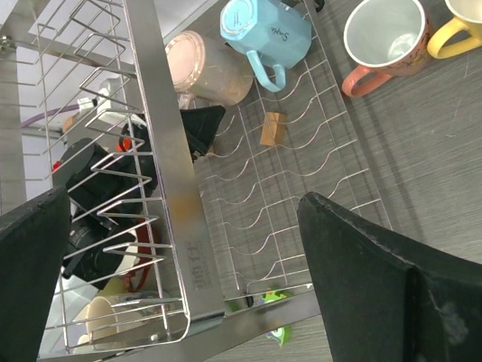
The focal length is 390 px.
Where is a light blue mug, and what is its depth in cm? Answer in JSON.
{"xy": [266, 30], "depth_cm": 46.9}
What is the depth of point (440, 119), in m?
0.455
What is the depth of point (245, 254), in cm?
62.7
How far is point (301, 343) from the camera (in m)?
0.547
